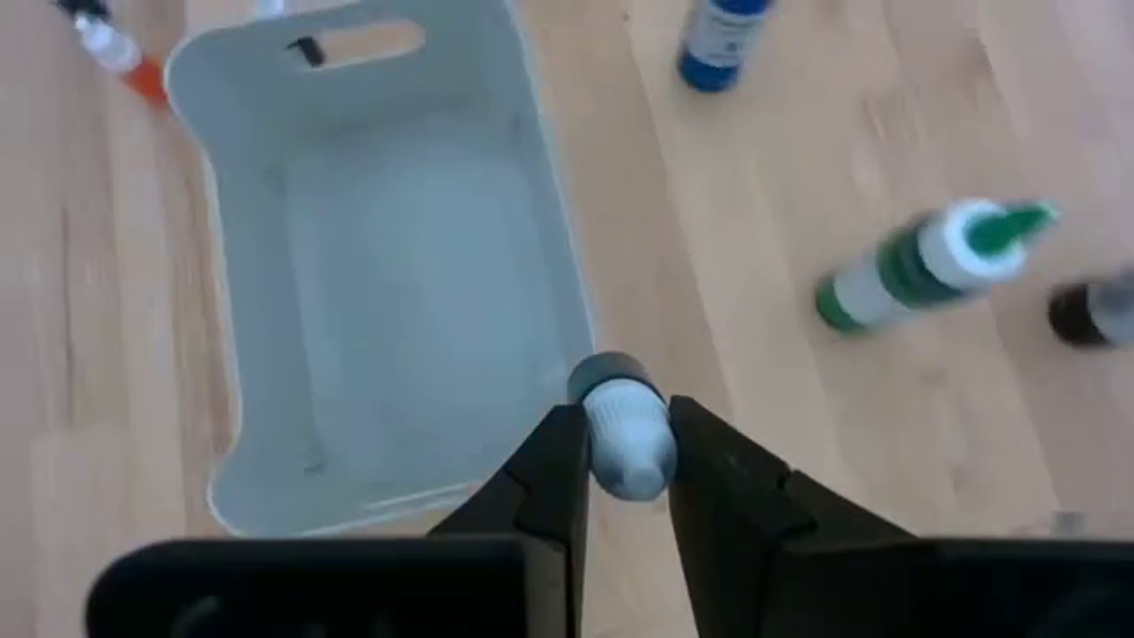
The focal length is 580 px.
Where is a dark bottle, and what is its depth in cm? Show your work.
Location: (1090, 314)
Opposite edges: (1090, 282), (1090, 346)
Apparent size = 346 - 282 = 64 px
True size ≈ 3.0 cm
Depth = focal length × true size / apparent size = 580 × 3.0 / 64 = 27.2 cm
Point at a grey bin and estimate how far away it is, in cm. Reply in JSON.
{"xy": [383, 266], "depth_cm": 28.0}
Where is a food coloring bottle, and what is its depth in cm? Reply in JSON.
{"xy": [619, 431], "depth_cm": 9.2}
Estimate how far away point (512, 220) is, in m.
0.28
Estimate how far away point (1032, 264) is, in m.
0.28
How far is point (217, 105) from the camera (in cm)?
23.6
